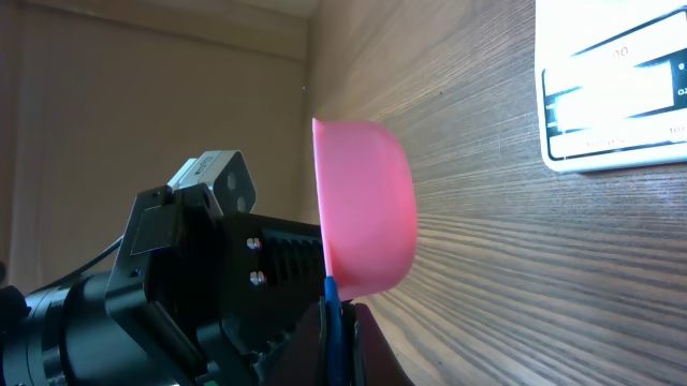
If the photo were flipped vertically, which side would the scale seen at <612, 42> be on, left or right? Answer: right
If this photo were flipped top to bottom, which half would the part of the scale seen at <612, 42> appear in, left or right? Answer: right
